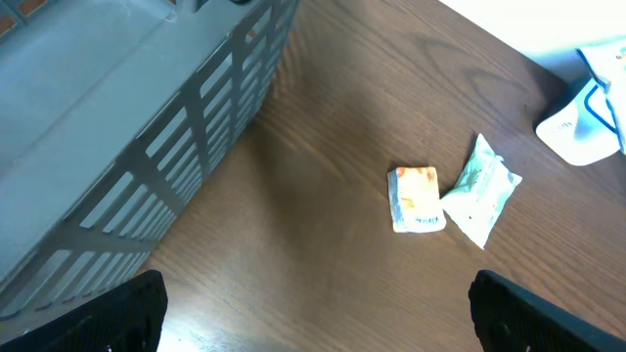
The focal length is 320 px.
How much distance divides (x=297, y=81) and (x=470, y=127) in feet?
0.822

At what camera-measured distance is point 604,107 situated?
1.365ft

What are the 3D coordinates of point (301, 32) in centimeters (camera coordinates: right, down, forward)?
(-1.9, -19.4, 42.7)

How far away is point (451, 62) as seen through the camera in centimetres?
47.1

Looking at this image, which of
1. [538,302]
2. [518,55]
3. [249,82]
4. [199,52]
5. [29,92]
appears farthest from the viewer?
[518,55]

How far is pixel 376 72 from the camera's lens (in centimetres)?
43.5

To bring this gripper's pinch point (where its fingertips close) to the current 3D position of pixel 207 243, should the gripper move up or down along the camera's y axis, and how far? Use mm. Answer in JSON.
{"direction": "down", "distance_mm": 36}

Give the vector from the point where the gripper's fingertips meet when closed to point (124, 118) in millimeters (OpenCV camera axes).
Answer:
(-70, -55, 22)

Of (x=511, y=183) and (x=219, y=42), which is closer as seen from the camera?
(x=219, y=42)

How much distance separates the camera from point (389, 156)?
1.325 feet

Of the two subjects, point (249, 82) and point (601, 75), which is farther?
point (601, 75)

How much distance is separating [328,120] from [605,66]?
394mm

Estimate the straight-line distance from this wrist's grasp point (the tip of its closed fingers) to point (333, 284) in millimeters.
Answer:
265

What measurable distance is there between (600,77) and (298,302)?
1.603ft

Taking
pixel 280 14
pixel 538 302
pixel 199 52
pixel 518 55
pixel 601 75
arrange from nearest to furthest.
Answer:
1. pixel 538 302
2. pixel 199 52
3. pixel 280 14
4. pixel 601 75
5. pixel 518 55

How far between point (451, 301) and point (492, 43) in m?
0.401

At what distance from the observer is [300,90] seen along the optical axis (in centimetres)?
40.2

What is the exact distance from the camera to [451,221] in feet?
1.309

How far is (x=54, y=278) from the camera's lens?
13.3 cm

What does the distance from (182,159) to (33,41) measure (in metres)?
0.279

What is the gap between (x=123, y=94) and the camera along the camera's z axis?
119mm

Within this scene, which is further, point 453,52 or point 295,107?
point 453,52

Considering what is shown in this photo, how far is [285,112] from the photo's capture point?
389mm

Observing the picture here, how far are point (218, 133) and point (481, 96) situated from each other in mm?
400

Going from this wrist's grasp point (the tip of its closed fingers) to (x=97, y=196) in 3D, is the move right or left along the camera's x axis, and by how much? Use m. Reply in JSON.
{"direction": "left", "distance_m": 0.082}

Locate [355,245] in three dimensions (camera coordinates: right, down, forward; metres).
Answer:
(0.046, 0.079, 0.363)

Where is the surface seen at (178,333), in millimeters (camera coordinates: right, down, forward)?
(-131, 150, 301)
